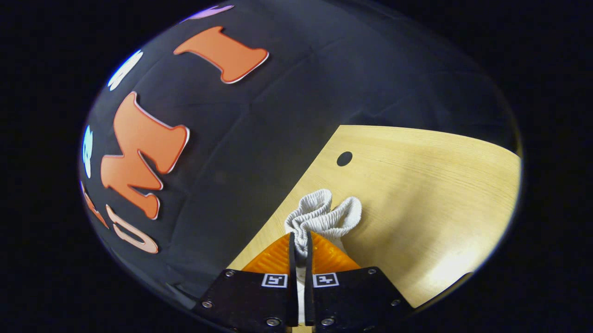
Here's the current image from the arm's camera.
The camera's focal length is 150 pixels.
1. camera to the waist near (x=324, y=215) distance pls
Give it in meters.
0.160 m
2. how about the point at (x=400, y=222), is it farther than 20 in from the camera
No
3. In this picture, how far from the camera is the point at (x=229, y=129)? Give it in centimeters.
37.8 cm
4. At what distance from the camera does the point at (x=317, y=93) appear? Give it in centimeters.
46.0 cm
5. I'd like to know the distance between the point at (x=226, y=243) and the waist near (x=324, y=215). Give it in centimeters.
56.2 cm
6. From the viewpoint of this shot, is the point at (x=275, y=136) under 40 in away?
Yes
